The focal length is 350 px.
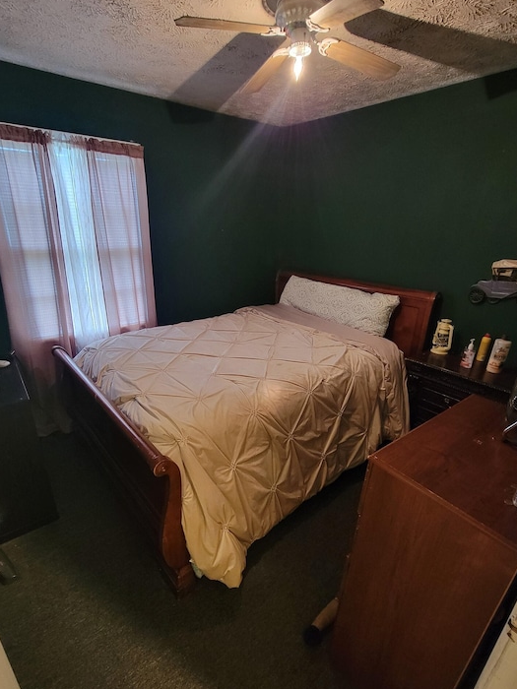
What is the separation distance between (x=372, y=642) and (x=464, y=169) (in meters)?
2.77

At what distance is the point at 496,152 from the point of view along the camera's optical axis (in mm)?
2350

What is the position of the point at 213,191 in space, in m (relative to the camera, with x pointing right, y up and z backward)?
(-0.42, 1.40, -3.30)

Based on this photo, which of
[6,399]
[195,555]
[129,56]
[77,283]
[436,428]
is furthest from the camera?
[77,283]

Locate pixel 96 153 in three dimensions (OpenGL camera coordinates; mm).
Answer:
(-1148, 1345, -2523)

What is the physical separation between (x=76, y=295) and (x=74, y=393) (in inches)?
30.2

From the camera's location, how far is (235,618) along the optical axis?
4.75ft

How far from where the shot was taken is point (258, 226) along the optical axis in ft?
12.2

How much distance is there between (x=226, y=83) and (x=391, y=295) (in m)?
1.92

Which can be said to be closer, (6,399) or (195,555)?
(195,555)

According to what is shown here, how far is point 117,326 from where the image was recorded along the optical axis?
284 cm

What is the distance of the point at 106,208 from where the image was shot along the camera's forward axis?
263 cm

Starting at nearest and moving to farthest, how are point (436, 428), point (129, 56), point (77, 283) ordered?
point (436, 428), point (129, 56), point (77, 283)

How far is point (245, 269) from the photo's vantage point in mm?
3720

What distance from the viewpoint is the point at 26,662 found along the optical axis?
1.26 meters

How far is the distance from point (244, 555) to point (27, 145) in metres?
2.74

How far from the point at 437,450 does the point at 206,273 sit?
279 cm

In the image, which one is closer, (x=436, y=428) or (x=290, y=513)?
(x=436, y=428)

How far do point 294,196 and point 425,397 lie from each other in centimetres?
235

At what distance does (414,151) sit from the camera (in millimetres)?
2729

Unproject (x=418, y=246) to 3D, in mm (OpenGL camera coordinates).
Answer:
(1237, 749, -2803)

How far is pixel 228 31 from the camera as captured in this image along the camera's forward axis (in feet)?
5.93
